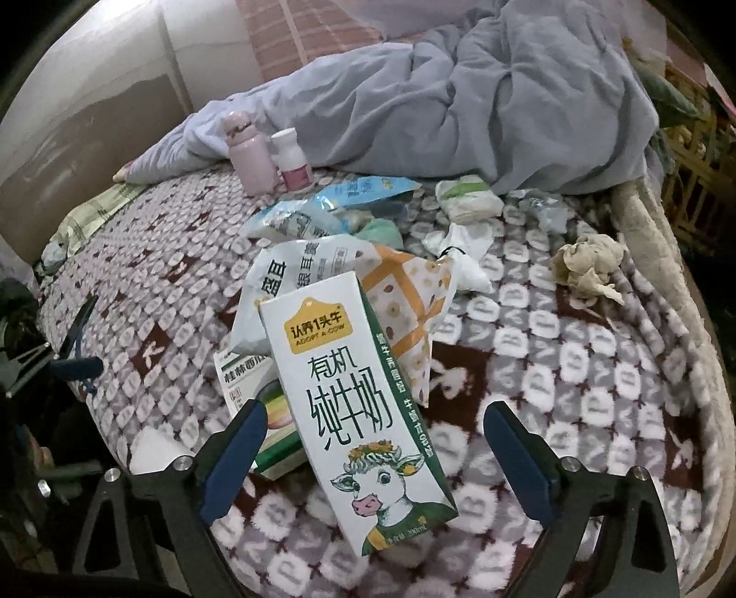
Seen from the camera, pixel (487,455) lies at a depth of 13.2 centimetres.
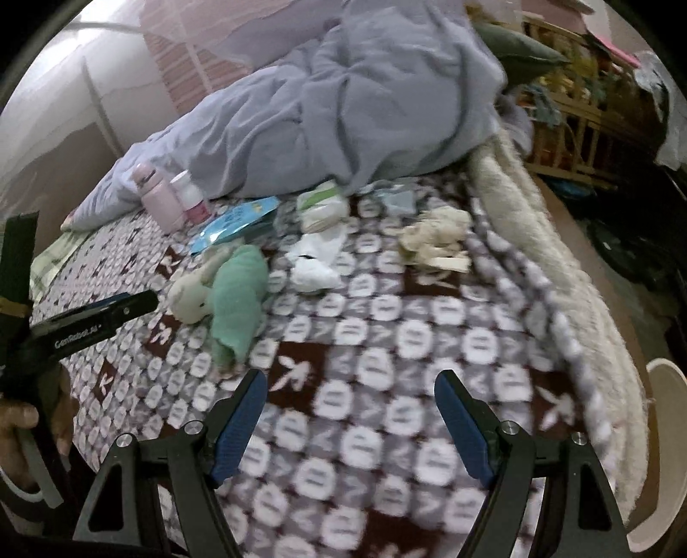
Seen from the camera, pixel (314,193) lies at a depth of 29.3 centimetres.
